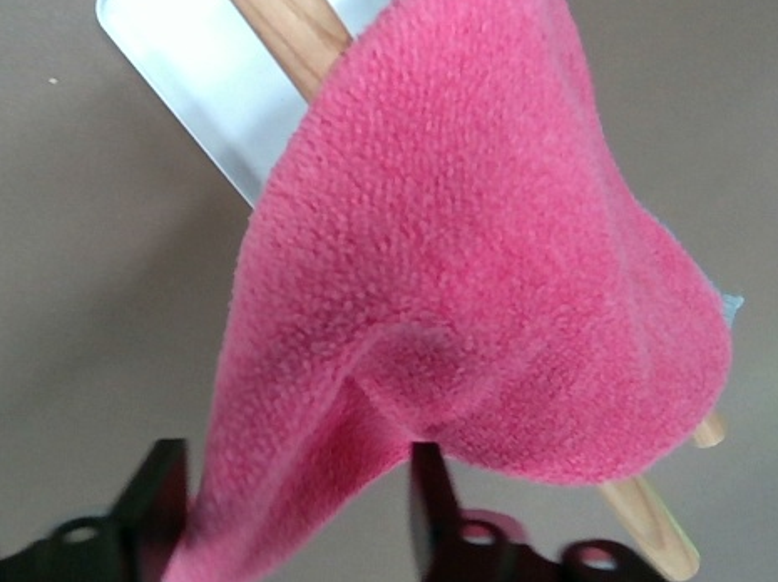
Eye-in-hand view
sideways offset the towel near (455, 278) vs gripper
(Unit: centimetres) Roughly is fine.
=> 3 right
